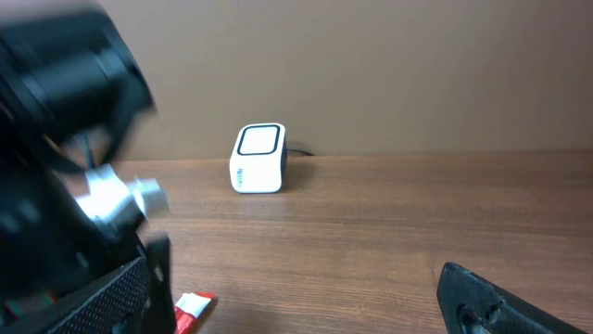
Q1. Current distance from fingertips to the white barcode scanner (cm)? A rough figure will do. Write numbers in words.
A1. forty-two centimetres

